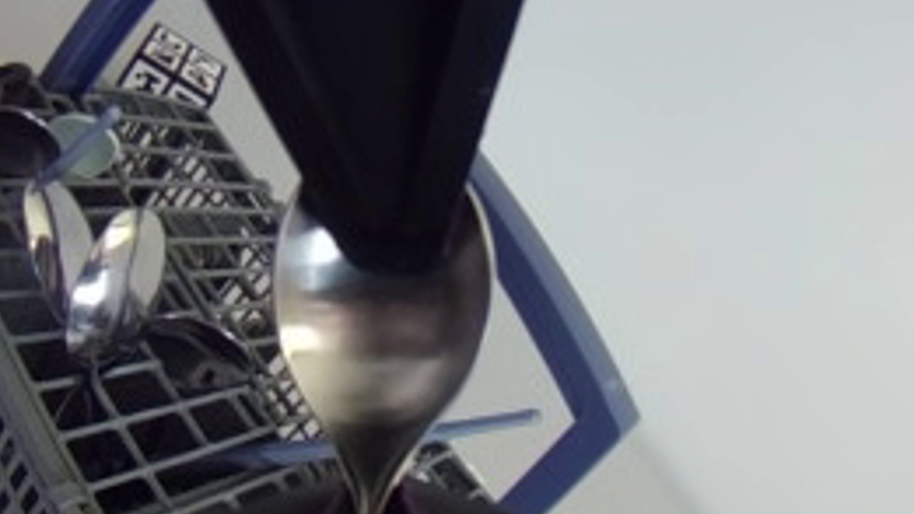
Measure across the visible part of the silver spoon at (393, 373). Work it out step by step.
Actual size ≈ 2.2 cm
Opposite edges: (296, 379), (470, 369)
Apparent size = √((470 - 296)² + (379 - 369)²) = 174 px
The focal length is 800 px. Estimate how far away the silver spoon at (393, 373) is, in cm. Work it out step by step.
Depth = focal length · actual size / apparent size = 800 · 2.2 / 174 = 10.1 cm
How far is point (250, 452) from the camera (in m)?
0.21
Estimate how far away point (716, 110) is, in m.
0.67
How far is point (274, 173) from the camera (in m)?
0.61
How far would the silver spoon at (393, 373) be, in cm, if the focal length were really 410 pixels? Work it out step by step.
Depth = focal length · actual size / apparent size = 410 · 2.2 / 174 = 5.2 cm
